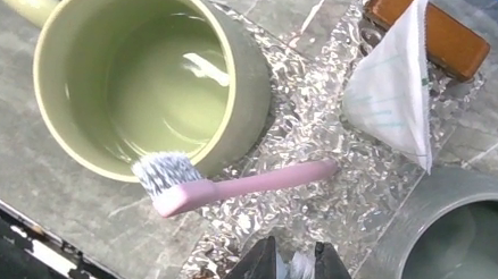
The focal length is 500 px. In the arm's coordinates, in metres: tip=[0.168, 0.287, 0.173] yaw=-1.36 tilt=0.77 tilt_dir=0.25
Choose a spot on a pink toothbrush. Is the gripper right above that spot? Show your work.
Pink toothbrush: pixel (174, 183)
Where the gripper would land: (310, 206)
Offset right in the picture ≈ -0.029 m
Offset up in the picture ≈ 0.023 m
Picture right, in the arm's axes = (cos(yaw), sin(yaw)) = (cos(-1.36), sin(-1.36)) = (0.209, -0.978)
Picture up, in the arm's axes = (-sin(yaw), cos(yaw)) = (0.978, 0.209)
Move = offset right × picture right + offset up × picture up = -0.029 × (0.209, -0.978) + 0.023 × (0.978, 0.209) = (0.016, 0.033) m
New position = tip + move = (0.168, 0.287) + (0.016, 0.033) = (0.184, 0.320) m
Length of the move = √(0.016² + 0.033²) = 0.037 m
Lined up (within 0.02 m)? 0.037 ≥ 0.02, so no
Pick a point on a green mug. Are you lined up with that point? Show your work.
Green mug: pixel (151, 75)
Where the gripper would land: (310, 206)
Offset right in the picture ≈ -0.100 m
Offset up in the picture ≈ 0.073 m
Picture right, in the arm's axes = (cos(yaw), sin(yaw)) = (cos(-1.36), sin(-1.36)) = (0.209, -0.978)
Picture up, in the arm's axes = (-sin(yaw), cos(yaw)) = (0.978, 0.209)
Move = offset right × picture right + offset up × picture up = -0.100 × (0.209, -0.978) + 0.073 × (0.978, 0.209) = (0.050, 0.113) m
New position = tip + move = (0.168, 0.287) + (0.050, 0.113) = (0.218, 0.400) m
Length of the move = √(0.050² + 0.113²) = 0.124 m
Lined up (within 0.02 m)? 0.124 ≥ 0.02, so no
